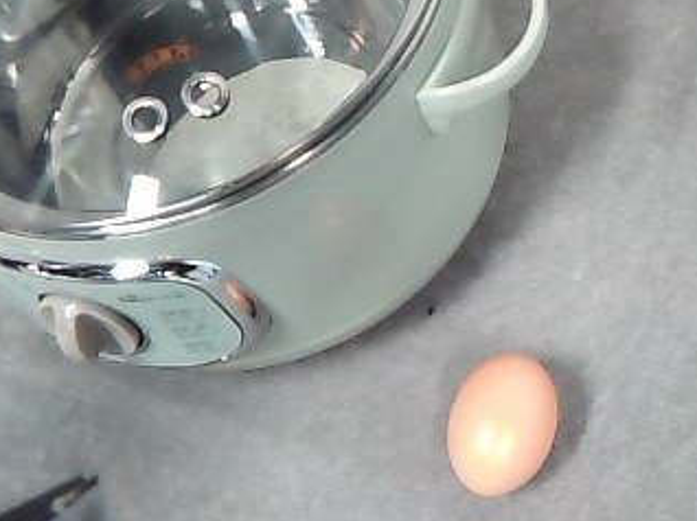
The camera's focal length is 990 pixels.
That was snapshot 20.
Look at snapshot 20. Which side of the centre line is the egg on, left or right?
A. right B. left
A.

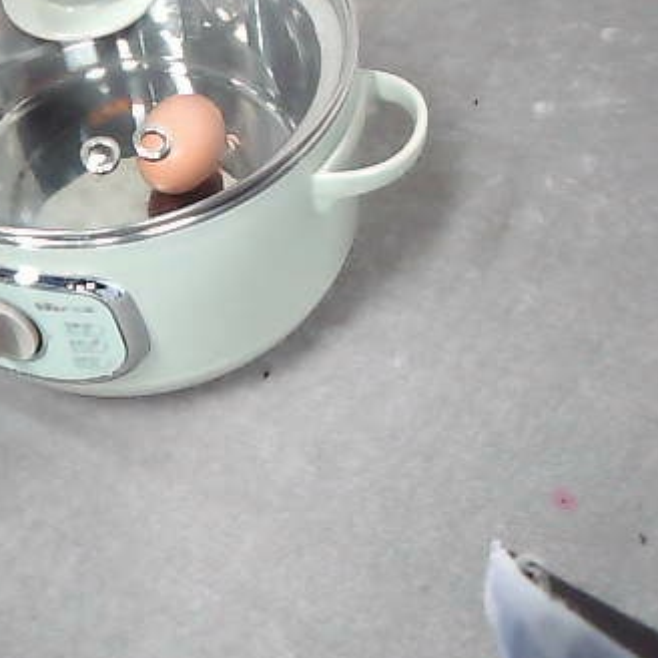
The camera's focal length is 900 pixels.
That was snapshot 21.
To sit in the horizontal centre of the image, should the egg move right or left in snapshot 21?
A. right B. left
A.

